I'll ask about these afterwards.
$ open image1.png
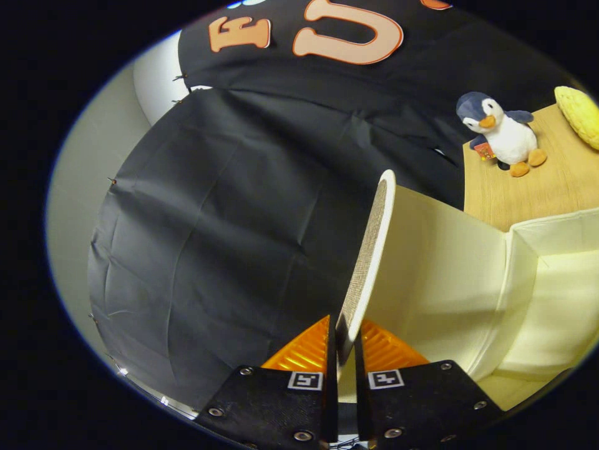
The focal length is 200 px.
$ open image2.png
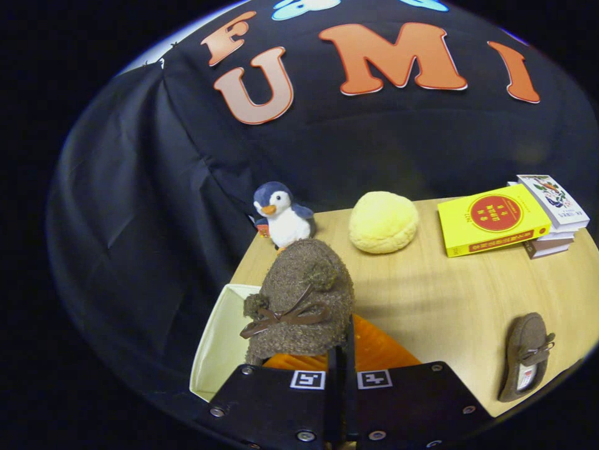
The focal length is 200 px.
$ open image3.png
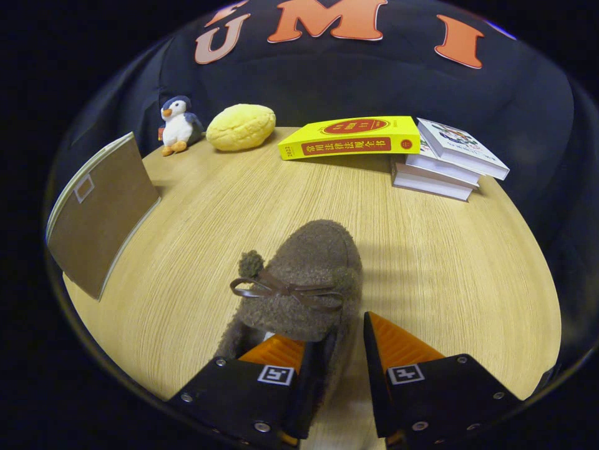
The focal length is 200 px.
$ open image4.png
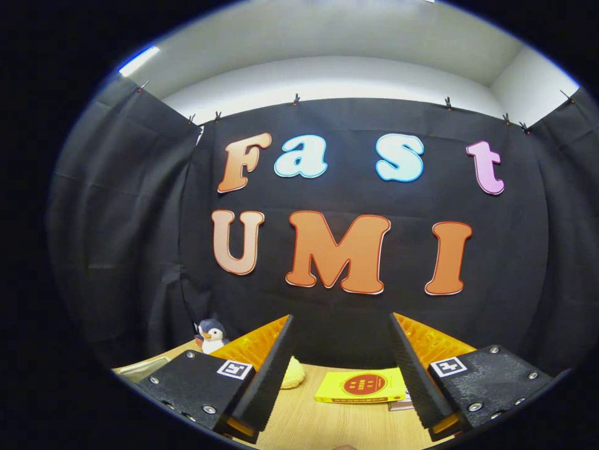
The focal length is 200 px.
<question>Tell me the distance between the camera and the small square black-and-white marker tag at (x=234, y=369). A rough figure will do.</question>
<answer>67 mm</answer>
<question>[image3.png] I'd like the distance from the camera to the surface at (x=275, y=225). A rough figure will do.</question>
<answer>273 mm</answer>
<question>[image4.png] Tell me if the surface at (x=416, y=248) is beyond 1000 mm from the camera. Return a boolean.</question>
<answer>False</answer>
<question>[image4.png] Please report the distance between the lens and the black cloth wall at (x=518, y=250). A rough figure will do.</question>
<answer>435 mm</answer>
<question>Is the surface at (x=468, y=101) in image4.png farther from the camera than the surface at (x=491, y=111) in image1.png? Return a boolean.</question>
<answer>True</answer>
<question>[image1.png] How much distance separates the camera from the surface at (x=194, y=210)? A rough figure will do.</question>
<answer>699 mm</answer>
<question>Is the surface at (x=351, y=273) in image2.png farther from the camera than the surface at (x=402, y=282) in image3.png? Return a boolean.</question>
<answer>True</answer>
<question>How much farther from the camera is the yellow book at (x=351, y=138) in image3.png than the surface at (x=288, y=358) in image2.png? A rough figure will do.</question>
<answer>226 mm</answer>
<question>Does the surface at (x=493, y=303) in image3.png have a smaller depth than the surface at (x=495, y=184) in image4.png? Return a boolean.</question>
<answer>True</answer>
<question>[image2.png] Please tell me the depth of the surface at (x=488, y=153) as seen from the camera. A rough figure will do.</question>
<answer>376 mm</answer>
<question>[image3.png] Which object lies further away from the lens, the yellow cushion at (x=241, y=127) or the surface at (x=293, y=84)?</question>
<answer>The surface at (x=293, y=84)</answer>
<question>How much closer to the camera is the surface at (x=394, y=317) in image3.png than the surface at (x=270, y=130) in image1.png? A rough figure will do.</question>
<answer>576 mm</answer>
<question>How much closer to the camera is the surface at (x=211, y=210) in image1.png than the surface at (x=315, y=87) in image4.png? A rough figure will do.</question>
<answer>204 mm</answer>
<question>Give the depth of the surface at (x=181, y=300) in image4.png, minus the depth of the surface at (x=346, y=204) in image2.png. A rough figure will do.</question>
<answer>186 mm</answer>
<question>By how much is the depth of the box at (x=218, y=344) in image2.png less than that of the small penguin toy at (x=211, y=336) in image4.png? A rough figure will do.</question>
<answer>283 mm</answer>
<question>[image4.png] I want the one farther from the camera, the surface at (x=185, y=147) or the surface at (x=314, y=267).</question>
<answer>The surface at (x=185, y=147)</answer>
